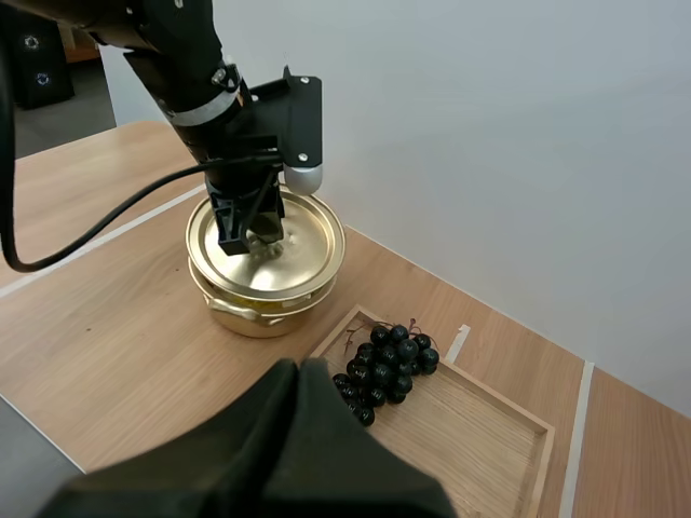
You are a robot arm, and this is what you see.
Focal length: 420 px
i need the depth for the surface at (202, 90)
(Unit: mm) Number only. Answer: 288
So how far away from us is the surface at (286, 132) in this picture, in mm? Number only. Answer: 333
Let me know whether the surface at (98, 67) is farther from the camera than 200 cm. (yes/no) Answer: Yes.
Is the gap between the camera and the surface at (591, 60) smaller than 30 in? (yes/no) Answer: Yes.
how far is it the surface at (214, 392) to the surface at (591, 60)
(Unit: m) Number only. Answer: 0.485
